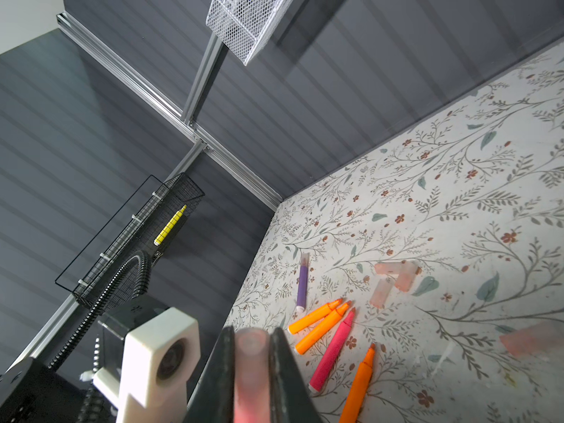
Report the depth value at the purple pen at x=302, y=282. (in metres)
0.502 metres
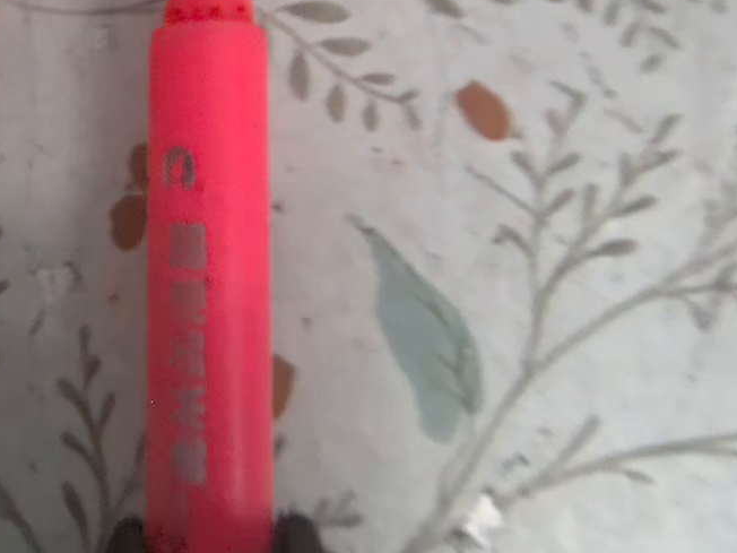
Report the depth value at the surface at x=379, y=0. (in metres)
0.110 metres
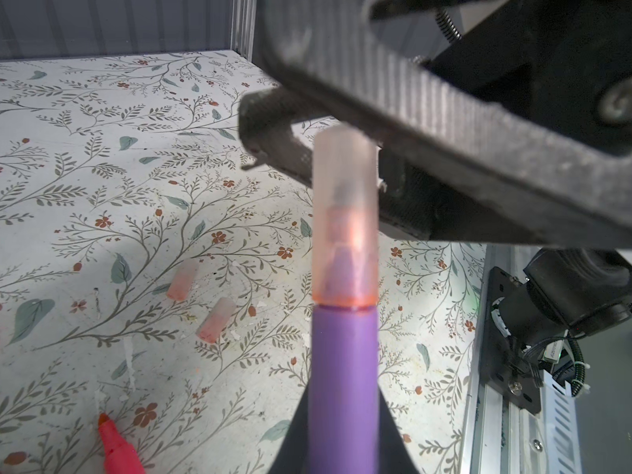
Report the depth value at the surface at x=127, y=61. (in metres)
0.494 metres
